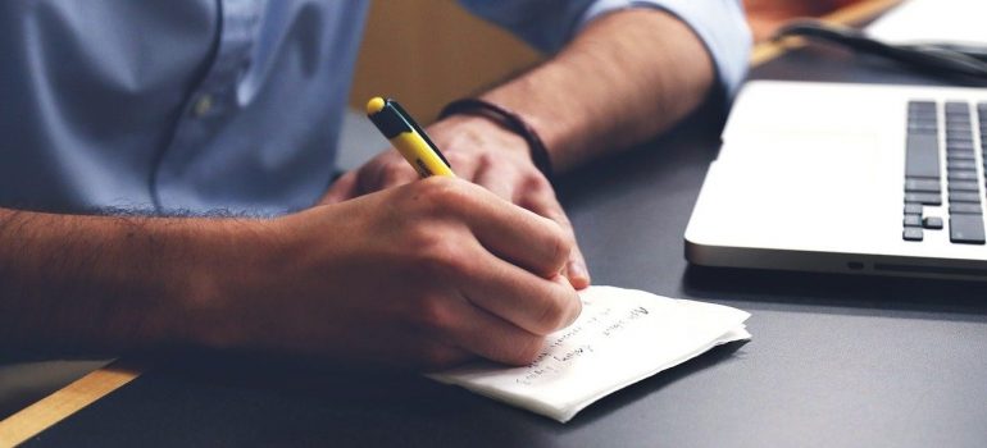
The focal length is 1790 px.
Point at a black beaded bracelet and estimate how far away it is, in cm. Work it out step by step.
Location: (506, 124)
Edges: (456, 100), (550, 159)
Size in the image = sqrt((550 - 456)^2 + (159 - 100)^2) = 111 px
Real size: about 6.2 cm
Depth = focal length * real size / size in the image = 1790 * 6.2 / 111 = 100.0 cm
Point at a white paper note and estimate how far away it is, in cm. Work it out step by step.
Location: (605, 351)
Edges: (431, 376), (746, 312)
Size in the image = sqrt((746 - 431)^2 + (376 - 312)^2) = 321 px
Real size: about 13.7 cm
Depth = focal length * real size / size in the image = 1790 * 13.7 / 321 = 76.4 cm
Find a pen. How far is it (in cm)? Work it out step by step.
Location: (408, 137)
Edges: (371, 99), (447, 176)
Size in the image = sqrt((447 - 371)^2 + (176 - 99)^2) = 108 px
Real size: about 4.8 cm
Depth = focal length * real size / size in the image = 1790 * 4.8 / 108 = 79.6 cm
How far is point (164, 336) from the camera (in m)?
0.775
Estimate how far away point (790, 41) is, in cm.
135.2
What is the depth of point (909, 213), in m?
0.860
